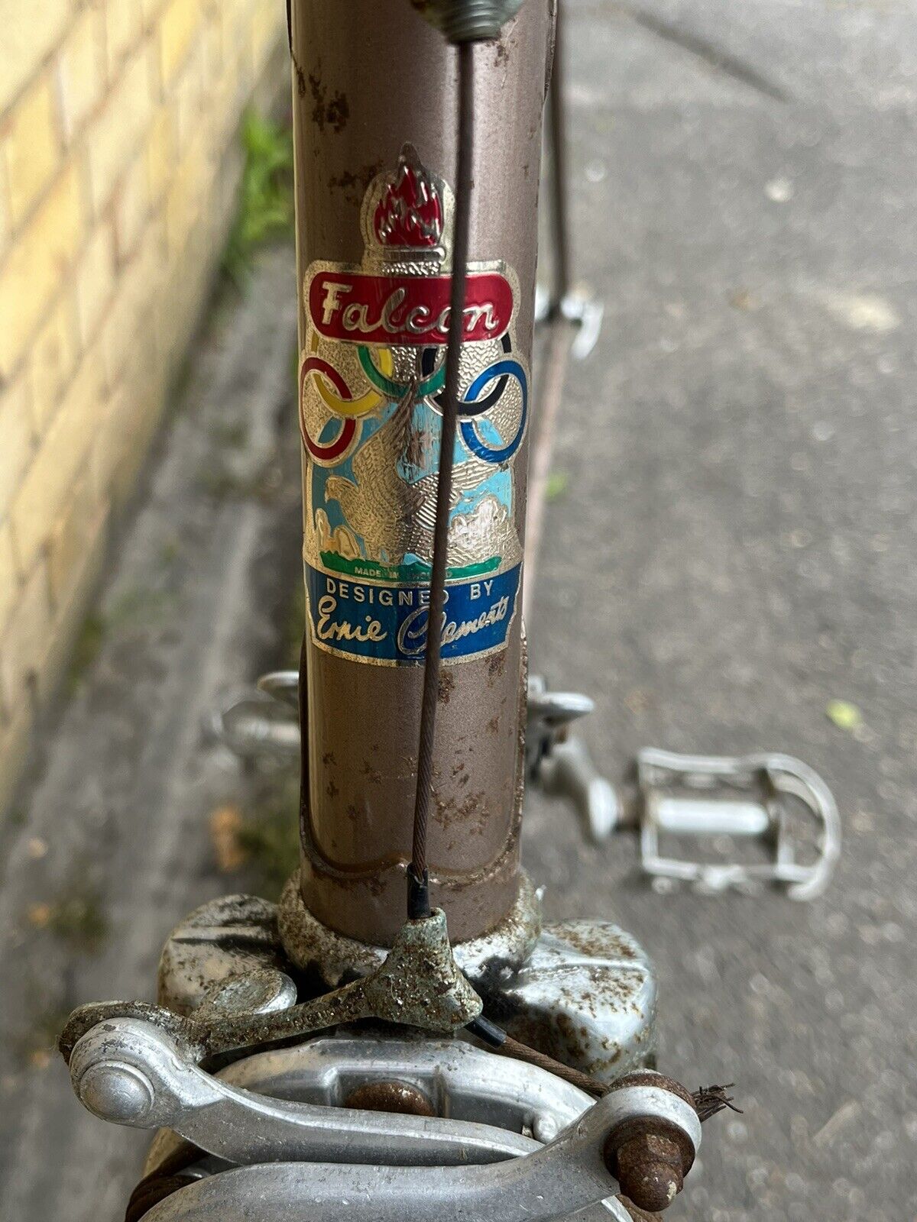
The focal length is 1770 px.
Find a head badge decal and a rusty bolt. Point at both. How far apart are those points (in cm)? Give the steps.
Head badge decal: at (403, 435), depth ≈ 26.8 cm
Rusty bolt: at (649, 1150), depth ≈ 25.5 cm
Offset across the image ≈ 11.0 cm
Depth offset = 26.8 − 25.5 = 1.3 cm
Distance = √(offset across the image² + depth offset²) = √(11.0² + 1.3²) = 11.1 cm
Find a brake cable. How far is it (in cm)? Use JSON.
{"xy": [444, 506], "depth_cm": 26.3}
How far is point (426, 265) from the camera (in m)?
0.26
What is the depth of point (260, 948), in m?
0.32
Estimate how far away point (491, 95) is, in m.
0.26
